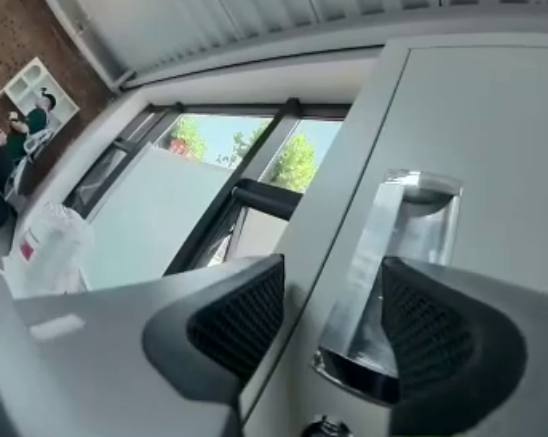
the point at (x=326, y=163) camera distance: 0.15 m
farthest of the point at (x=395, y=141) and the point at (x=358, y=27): the point at (x=358, y=27)
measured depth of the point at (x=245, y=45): 1.44 m
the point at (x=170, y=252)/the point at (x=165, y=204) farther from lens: the point at (x=165, y=204)
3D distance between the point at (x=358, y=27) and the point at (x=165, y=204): 1.65 m
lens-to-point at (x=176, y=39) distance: 1.96 m
